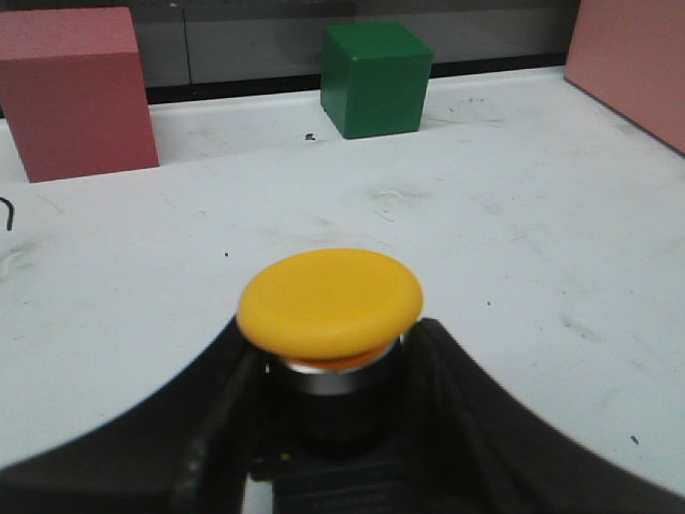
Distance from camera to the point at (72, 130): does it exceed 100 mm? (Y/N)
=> Y
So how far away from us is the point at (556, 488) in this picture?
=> 6.4 cm
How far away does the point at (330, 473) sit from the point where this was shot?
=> 10.9 cm
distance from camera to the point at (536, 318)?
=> 20.9 cm
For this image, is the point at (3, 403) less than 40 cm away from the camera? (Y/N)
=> Y
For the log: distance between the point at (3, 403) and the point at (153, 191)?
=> 11.6 cm
